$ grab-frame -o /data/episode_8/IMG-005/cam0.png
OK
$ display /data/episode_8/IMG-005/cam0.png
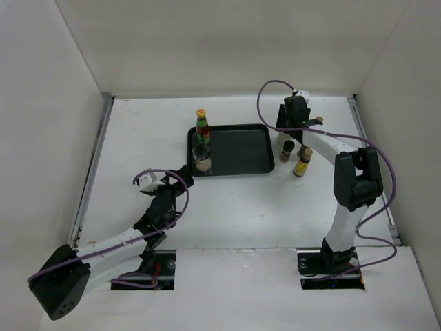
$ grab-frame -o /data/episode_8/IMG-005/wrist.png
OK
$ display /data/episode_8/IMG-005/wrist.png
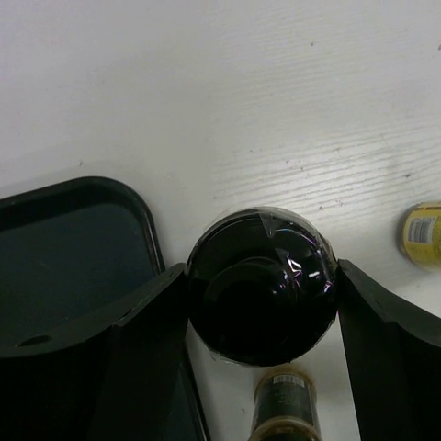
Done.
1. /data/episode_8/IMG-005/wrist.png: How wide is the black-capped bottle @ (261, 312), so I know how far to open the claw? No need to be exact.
2 in
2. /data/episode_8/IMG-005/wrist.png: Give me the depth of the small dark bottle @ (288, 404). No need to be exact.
7 in
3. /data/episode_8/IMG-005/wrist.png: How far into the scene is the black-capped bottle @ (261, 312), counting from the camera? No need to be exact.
4 in
